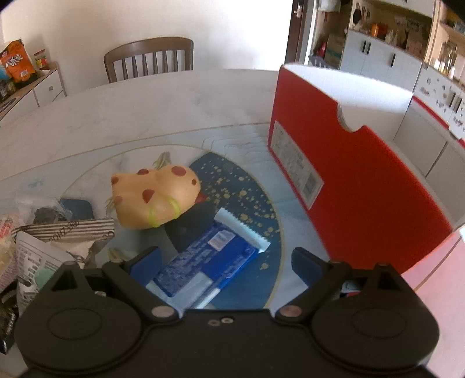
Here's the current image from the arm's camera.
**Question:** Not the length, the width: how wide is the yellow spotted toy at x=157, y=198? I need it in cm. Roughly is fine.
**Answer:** Looks like 5 cm.

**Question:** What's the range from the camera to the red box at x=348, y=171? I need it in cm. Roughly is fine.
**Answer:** 14 cm.

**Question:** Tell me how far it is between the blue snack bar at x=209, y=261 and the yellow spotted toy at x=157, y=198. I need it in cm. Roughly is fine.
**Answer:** Best guess: 6 cm.

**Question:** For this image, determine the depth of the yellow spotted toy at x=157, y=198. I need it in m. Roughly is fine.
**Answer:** Maybe 0.15 m.

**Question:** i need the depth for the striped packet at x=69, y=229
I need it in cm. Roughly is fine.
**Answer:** Depth: 13 cm.

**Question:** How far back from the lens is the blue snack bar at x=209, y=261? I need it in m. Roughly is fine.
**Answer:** I'd say 0.15 m.

